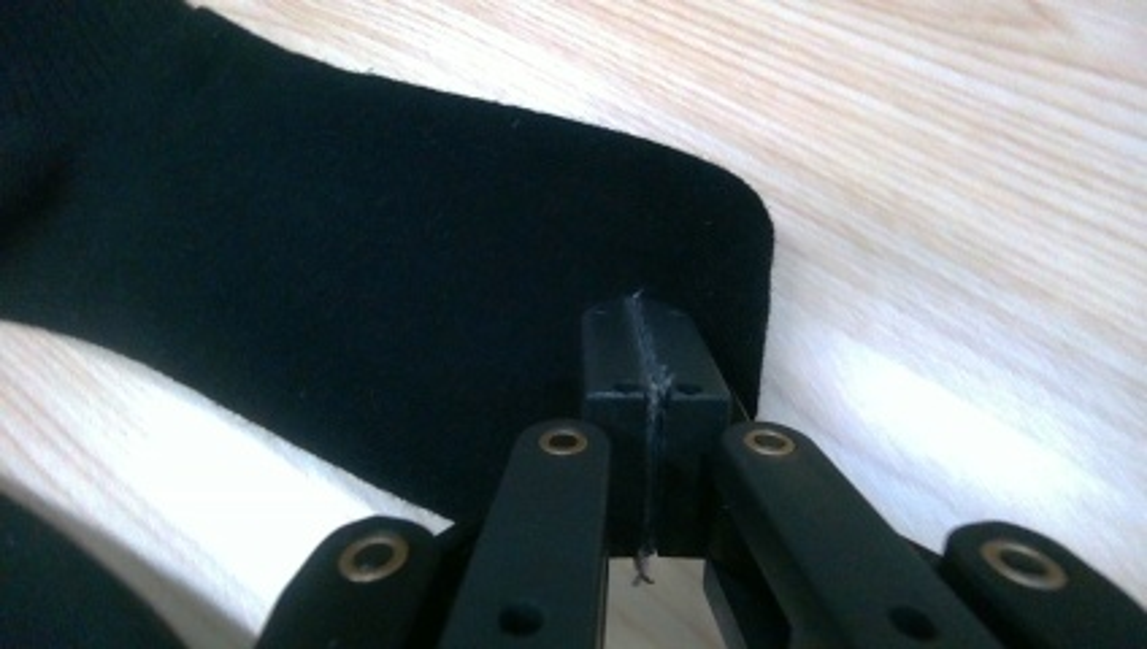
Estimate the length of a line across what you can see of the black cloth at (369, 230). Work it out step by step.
Physical span ≈ 8.4 cm
Edge pixels: (306, 446), (412, 88)
Apparent span = sqrt((412 - 306)^2 + (446 - 88)^2) = 373 px
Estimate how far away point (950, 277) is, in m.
0.116
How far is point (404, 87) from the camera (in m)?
0.139
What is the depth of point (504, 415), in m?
0.095
